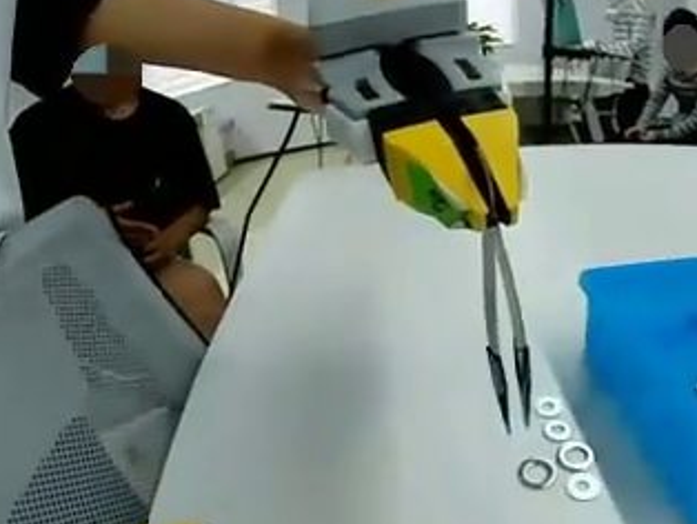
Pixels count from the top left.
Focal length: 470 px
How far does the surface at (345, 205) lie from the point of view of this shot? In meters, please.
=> 0.59 meters
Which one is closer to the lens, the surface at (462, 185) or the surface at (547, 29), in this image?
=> The surface at (462, 185)
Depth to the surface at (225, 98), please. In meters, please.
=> 4.35 meters
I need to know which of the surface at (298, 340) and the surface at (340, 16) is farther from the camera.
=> The surface at (298, 340)
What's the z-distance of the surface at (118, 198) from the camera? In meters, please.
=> 0.88 meters
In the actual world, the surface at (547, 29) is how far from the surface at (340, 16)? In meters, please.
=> 1.87 meters
